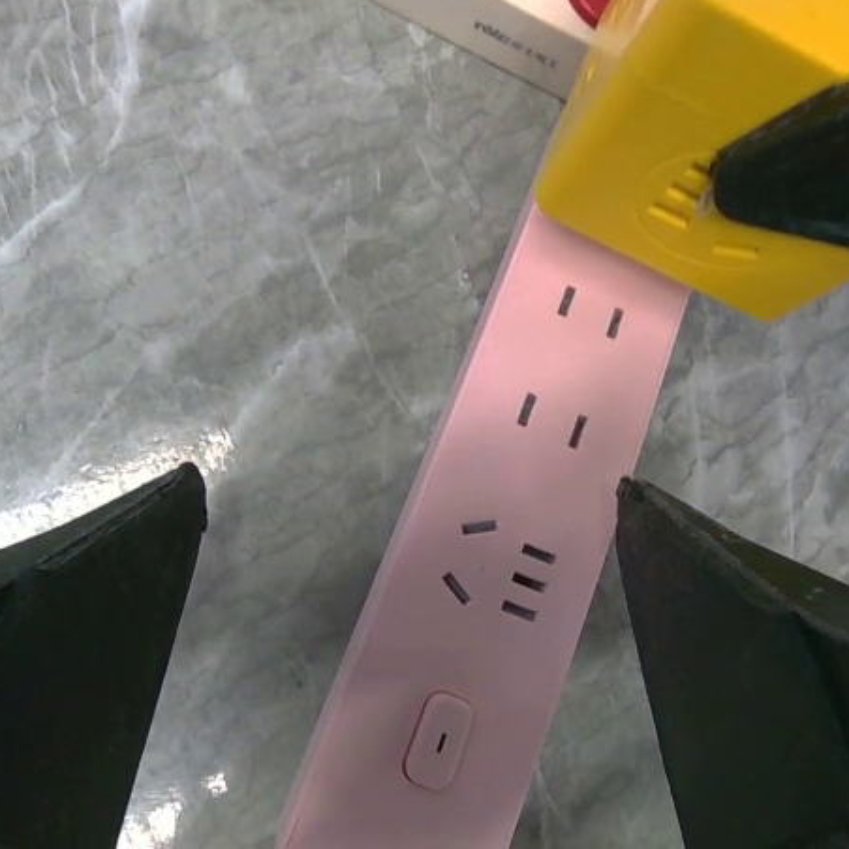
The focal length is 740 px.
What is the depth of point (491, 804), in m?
0.148
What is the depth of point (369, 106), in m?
0.202
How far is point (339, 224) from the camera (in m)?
0.196
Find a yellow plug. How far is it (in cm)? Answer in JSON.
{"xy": [716, 36], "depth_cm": 9.8}
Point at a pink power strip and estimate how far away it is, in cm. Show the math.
Location: (446, 694)
Edge pixels: (398, 523), (591, 597)
Span in pixels = √((591 - 398)² + (597 - 523)²) = 207 px
Real span ≈ 4.5 cm
Distance from the camera = focal length × real span / span in pixels = 740 × 4.5 / 207 = 16.1 cm
